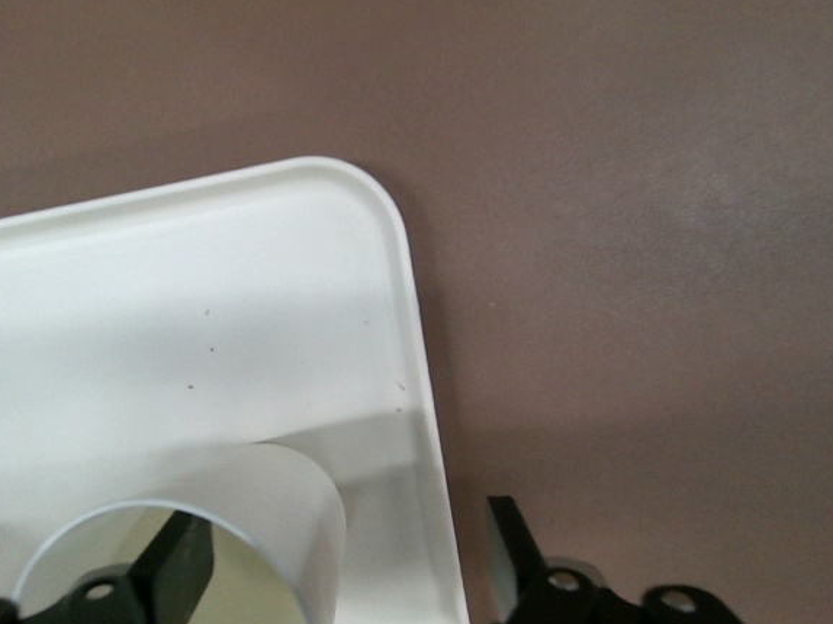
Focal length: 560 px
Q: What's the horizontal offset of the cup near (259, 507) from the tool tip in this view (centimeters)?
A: left 2 cm
